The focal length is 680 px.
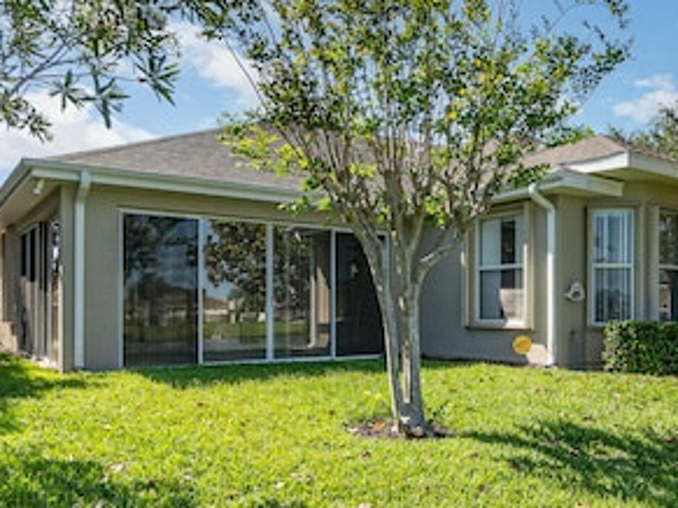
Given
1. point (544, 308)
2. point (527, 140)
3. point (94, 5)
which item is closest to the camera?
point (94, 5)

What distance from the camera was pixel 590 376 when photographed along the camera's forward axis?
886cm

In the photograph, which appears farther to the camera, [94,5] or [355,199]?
[355,199]

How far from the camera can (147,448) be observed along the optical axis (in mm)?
5324

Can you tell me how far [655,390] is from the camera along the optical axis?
302 inches

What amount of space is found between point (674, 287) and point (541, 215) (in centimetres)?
321

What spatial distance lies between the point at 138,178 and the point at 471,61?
6.19m

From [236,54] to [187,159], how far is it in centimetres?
616

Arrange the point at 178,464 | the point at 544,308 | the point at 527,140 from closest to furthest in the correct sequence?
the point at 178,464, the point at 527,140, the point at 544,308

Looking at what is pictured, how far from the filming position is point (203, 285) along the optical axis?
1131cm

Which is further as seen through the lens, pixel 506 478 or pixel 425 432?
pixel 425 432

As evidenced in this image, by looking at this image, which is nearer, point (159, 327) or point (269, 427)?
point (269, 427)

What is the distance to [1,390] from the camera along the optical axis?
8416mm

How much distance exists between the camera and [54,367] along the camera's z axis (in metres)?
11.2

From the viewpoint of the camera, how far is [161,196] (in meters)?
11.0

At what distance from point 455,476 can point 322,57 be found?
11.1ft

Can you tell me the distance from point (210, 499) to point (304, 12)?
3717mm

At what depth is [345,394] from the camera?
759 centimetres

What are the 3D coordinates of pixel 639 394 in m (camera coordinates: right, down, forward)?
(3.47, 1.62, 7.34)

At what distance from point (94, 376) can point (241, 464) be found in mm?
5287

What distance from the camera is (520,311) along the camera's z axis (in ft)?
35.2

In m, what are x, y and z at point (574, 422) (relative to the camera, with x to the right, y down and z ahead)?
(2.16, 1.55, 5.92)

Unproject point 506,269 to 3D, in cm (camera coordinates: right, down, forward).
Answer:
(282, 25, 1109)
